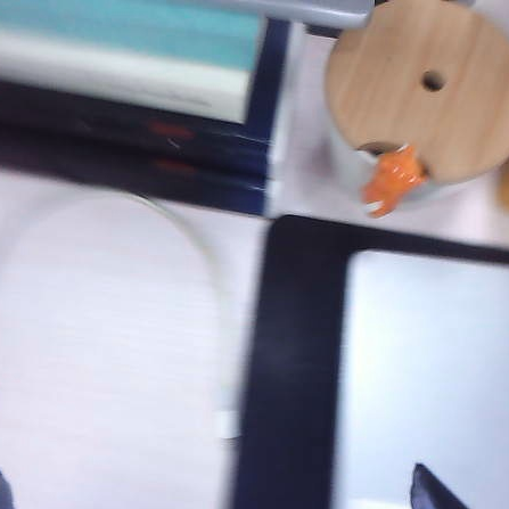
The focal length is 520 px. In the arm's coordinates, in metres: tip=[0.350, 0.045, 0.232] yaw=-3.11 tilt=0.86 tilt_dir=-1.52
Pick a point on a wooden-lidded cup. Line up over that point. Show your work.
Wooden-lidded cup: at (428, 84)
Going straight down, the gripper lands at: (255, 451)
Offset right in the picture ~ 0.086 m
Offset up in the picture ~ 0.180 m
Picture right, in the arm's axes = (cos(yaw), sin(yaw)) = (cos(-3.11), sin(-3.11)) = (-1.000, -0.032)
Picture up, in the arm's axes = (-sin(yaw), cos(yaw)) = (0.032, -1.000)
Move = offset right * picture right + offset up * picture up = 0.086 * (-1.000, -0.032) + 0.180 * (0.032, -1.000) = (-0.080, -0.183) m
New position = tip + move = (0.350, 0.045) + (-0.080, -0.183) = (0.270, -0.138) m
Distance to move = sqrt((-0.080)**2 + (-0.183)**2) = 0.200 m
Already lined up (within 0.02 m)? 0.200 >= 0.02, so no
